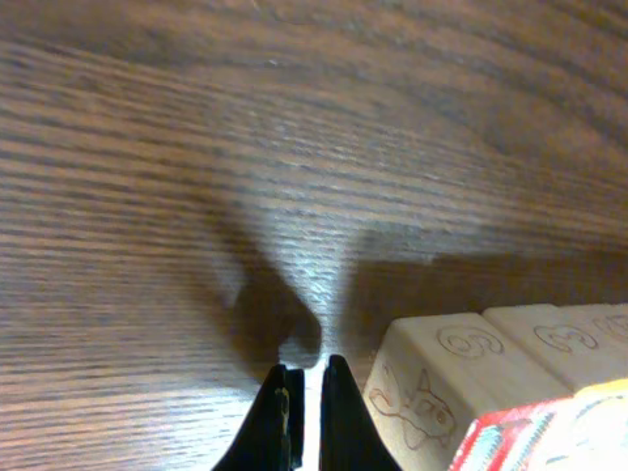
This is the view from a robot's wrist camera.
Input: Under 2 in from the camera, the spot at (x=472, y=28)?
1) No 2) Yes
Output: 1)
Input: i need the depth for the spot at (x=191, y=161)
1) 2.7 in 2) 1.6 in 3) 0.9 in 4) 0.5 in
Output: 1)
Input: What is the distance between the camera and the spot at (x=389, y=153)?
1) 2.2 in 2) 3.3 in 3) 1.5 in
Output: 2)
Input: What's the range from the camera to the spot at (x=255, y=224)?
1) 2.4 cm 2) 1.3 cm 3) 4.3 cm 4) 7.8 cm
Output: 4)
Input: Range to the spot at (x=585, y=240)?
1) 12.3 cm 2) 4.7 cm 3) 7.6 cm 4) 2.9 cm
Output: 1)
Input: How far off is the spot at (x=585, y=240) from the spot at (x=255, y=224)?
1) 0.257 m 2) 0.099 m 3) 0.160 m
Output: 2)
